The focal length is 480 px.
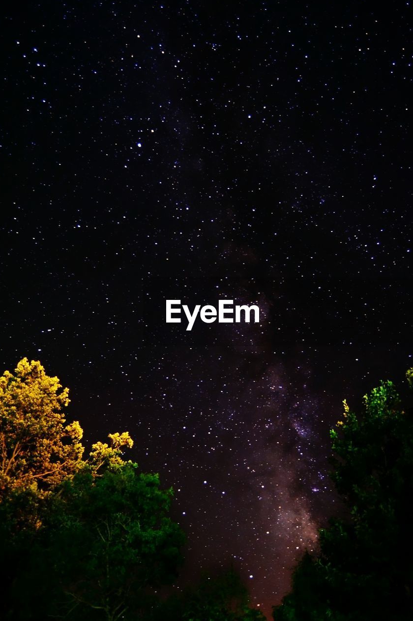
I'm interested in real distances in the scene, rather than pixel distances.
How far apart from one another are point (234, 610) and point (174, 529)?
10.7 ft

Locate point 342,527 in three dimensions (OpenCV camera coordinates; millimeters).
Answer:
(3869, 6159, 13745)

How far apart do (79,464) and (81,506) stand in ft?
6.46

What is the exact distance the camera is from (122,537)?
53.3ft

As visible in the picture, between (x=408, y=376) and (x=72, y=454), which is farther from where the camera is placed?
(x=72, y=454)

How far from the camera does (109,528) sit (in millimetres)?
16232

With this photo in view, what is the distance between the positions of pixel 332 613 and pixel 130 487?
7.59 m

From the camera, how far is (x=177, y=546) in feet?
56.3

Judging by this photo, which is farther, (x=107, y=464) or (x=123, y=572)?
(x=107, y=464)

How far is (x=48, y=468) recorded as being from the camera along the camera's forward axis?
17.7 metres

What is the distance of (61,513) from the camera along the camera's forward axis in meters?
15.9

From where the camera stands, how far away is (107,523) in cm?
1629

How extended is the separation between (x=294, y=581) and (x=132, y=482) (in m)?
6.24

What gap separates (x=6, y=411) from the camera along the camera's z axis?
56.2 ft

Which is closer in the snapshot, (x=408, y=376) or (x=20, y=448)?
(x=408, y=376)

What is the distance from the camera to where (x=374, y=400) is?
14808 millimetres

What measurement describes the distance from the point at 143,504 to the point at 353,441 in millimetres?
7534

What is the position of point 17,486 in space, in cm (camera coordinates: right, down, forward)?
(-648, 604, 1654)

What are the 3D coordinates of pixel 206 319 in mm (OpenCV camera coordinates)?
(10, 335, 18046)

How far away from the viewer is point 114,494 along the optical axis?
54.3ft

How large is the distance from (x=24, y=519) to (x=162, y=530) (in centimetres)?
460
